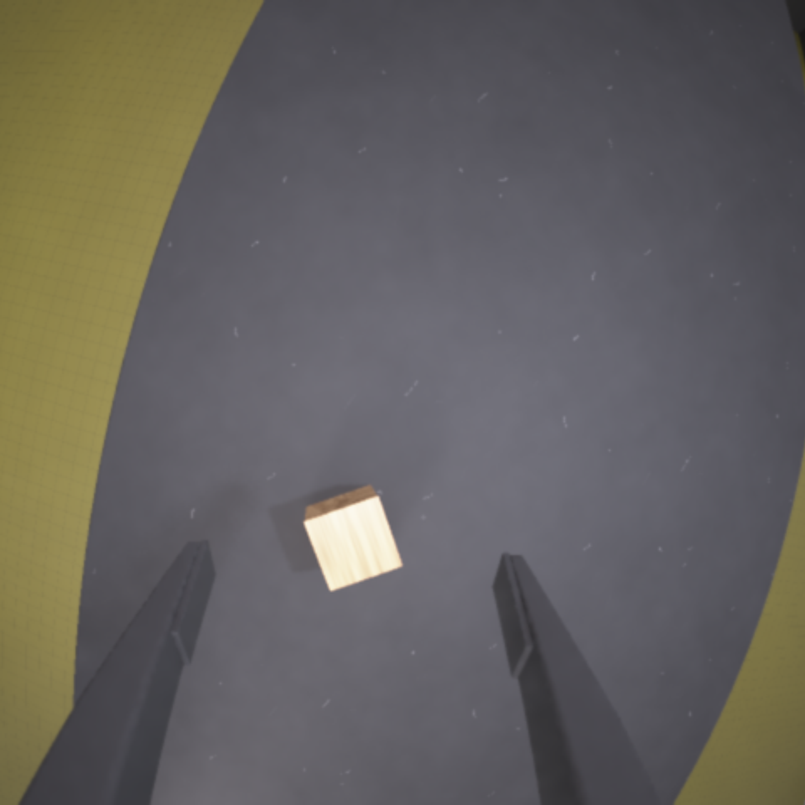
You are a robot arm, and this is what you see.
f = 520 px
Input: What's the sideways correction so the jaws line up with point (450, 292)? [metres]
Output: 0.052 m right
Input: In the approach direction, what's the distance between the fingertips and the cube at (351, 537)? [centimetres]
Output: about 9.3 cm
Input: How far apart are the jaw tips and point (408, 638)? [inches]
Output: about 7.6 in
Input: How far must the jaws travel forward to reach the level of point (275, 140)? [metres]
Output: about 0.240 m
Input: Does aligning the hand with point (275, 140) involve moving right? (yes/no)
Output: no
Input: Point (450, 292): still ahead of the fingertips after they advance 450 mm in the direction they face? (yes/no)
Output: no
